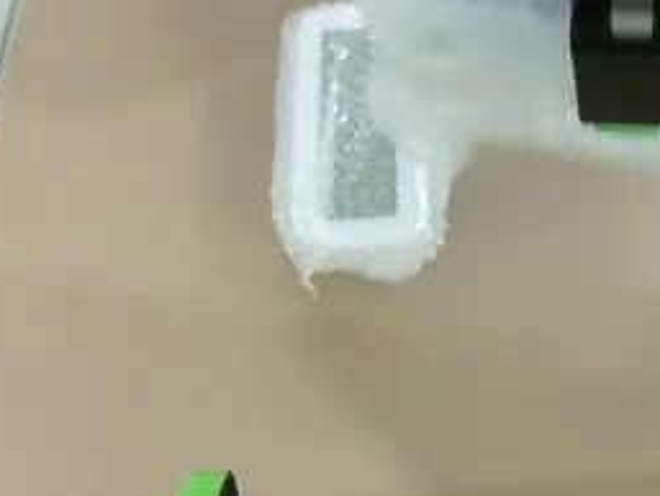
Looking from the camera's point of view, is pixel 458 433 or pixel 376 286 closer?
pixel 458 433

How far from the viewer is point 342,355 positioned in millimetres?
490

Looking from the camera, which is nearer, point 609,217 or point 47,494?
point 47,494

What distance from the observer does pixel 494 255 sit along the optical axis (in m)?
0.508

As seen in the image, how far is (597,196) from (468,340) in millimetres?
116

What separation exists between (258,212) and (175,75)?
11.5 centimetres

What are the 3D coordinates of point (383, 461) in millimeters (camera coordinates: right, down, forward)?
(25, 107, 463)

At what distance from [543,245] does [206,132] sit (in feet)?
0.688

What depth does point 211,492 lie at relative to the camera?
0.133m

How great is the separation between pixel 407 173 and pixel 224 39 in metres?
0.188

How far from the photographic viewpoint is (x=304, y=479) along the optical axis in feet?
1.517

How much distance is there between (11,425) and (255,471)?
0.454 feet

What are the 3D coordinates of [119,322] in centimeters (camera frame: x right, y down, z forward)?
(-11.7, 4.1, 50.9)

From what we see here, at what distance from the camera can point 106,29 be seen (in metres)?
0.601

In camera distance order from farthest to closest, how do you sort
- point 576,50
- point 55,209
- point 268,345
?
point 55,209 → point 268,345 → point 576,50

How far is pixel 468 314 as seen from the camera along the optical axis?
49.4 centimetres

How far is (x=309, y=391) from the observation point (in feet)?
1.583

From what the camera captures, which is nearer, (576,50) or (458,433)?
(576,50)

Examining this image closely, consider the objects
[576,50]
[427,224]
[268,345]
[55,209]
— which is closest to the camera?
[576,50]

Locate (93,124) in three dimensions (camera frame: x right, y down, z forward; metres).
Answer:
(-0.148, -0.075, 0.568)

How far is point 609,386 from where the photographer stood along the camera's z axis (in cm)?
46.9

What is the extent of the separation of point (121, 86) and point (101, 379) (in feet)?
0.627

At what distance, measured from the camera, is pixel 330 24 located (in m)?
0.502
